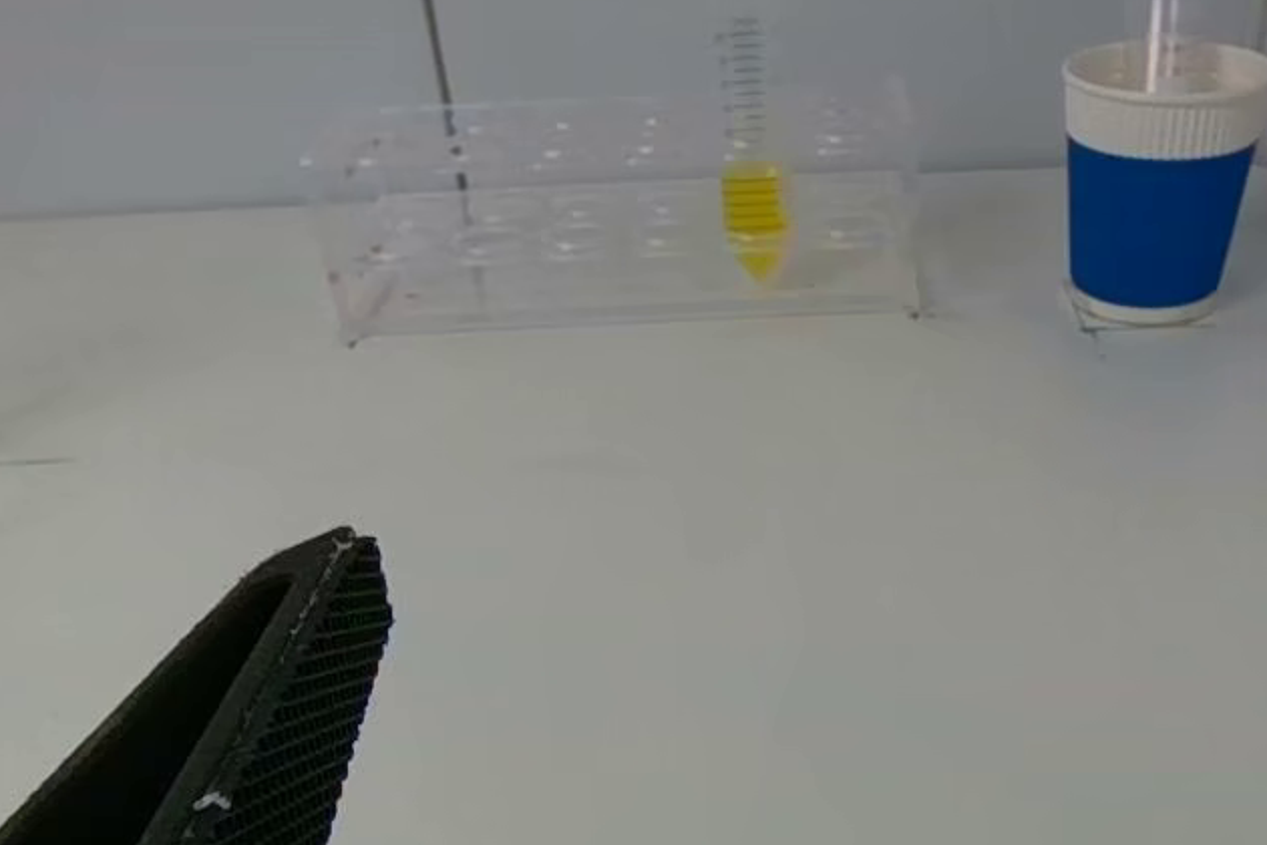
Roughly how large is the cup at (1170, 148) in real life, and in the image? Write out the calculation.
Actual size ≈ 10.5 cm
Edge pixels: (1170, 47), (1170, 322)
Size in the image = 322 - 47 = 275 px
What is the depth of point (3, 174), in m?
0.666
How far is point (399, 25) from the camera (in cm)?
62.7
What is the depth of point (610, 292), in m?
0.541
